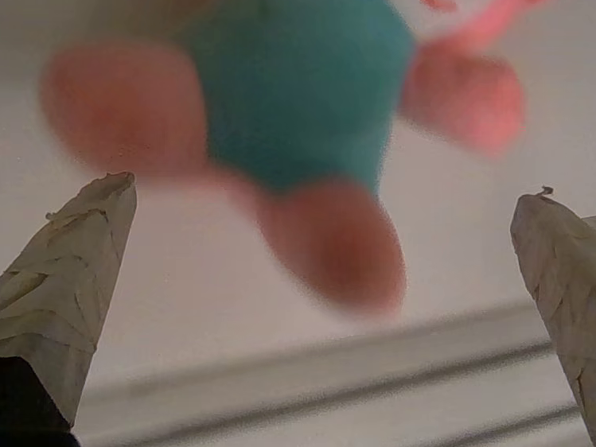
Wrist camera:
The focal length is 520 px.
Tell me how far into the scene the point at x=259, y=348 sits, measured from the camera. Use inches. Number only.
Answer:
10.6
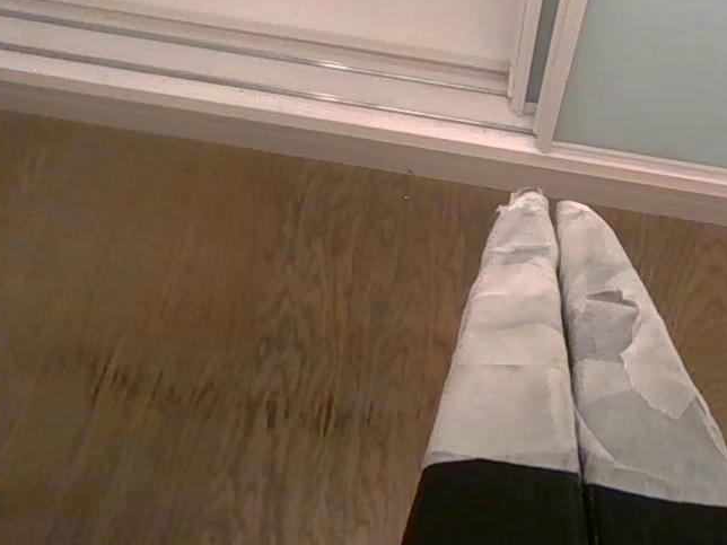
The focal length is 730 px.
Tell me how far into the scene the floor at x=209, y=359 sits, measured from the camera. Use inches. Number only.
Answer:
30.0
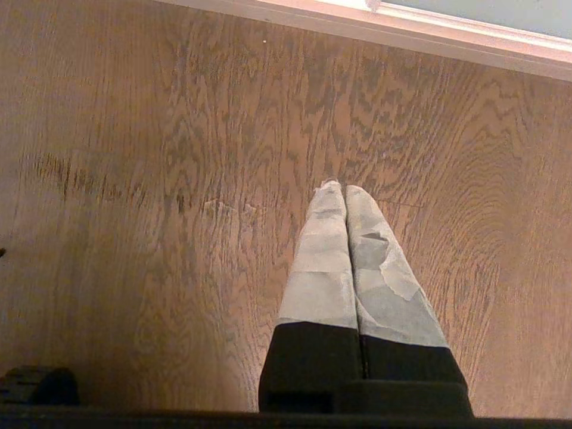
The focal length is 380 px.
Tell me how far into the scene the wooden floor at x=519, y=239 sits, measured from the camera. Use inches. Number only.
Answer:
22.9
